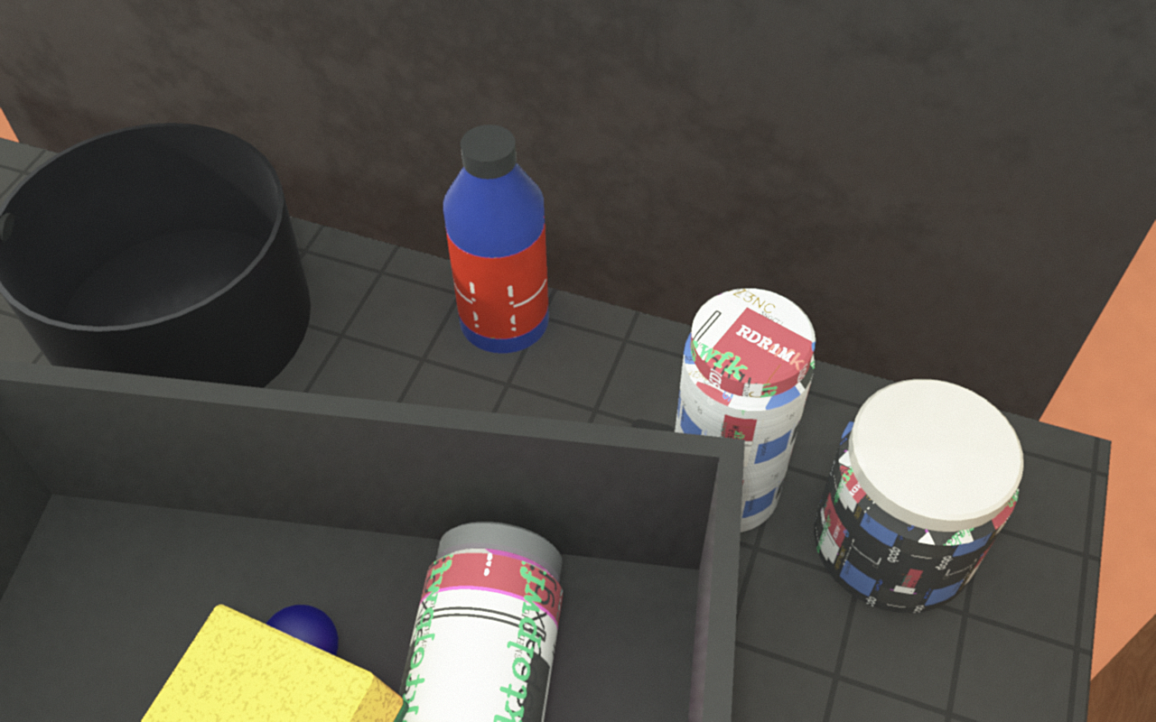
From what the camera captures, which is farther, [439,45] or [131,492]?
[439,45]

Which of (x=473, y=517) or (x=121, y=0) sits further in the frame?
(x=121, y=0)

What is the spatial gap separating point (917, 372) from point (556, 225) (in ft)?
1.109

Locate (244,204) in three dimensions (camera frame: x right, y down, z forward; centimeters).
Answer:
(-22.4, -10.5, 74.3)

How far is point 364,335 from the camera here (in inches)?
28.32

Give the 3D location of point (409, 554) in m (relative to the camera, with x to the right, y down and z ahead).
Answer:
(-0.094, 0.109, 0.620)

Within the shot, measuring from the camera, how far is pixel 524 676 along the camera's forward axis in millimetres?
515

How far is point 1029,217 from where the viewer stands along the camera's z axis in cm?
79.0

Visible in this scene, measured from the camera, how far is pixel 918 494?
1.727 feet

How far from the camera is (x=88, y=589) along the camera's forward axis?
60.8cm

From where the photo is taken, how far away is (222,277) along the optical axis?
29.33 inches

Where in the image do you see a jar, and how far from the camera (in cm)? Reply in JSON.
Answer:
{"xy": [917, 495], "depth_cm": 52.6}

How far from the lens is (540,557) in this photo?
0.555 meters

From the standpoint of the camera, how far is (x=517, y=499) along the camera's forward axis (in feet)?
1.894

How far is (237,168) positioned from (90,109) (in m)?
0.466

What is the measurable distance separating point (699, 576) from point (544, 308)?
200 mm

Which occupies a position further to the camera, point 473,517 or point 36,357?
point 36,357

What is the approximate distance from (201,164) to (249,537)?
25.6cm
